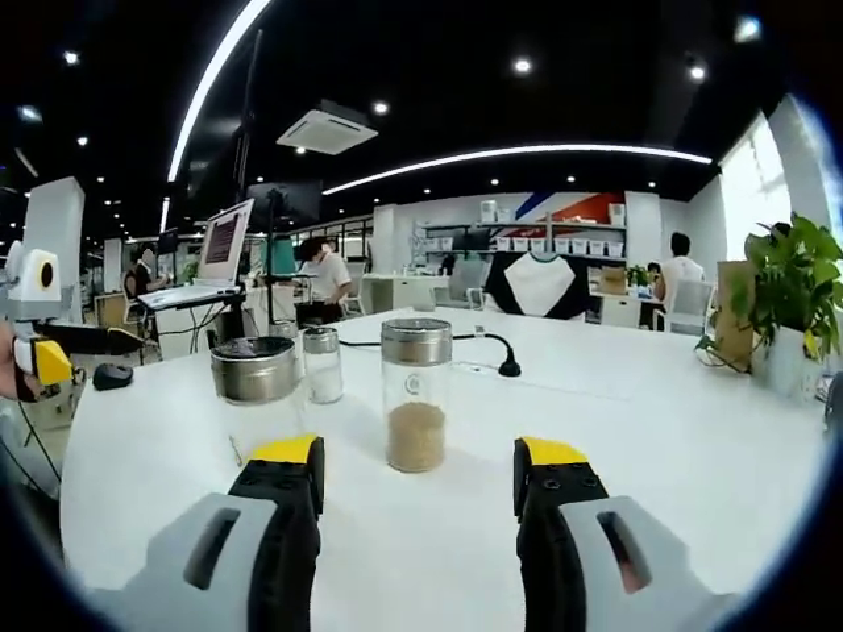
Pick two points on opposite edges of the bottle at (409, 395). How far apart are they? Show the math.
Real size ~ 4.7 cm
Edges: (382, 395), (445, 395)
Size in the image = 445 - 382 = 63 px
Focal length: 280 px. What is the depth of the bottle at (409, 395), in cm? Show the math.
Depth = focal length * real size / size in the image = 280 * 4.7 / 63 = 20.9 cm
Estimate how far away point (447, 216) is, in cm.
569.4
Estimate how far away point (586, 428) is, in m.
0.25
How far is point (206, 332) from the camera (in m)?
1.55
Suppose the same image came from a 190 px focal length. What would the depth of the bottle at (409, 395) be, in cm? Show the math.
Depth = focal length * real size / size in the image = 190 * 4.7 / 63 = 14.2 cm
